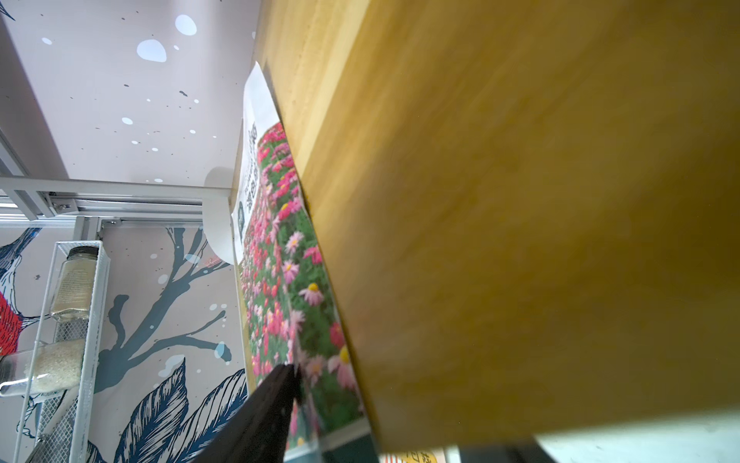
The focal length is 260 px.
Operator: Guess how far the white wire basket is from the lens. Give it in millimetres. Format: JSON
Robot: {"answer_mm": 356}
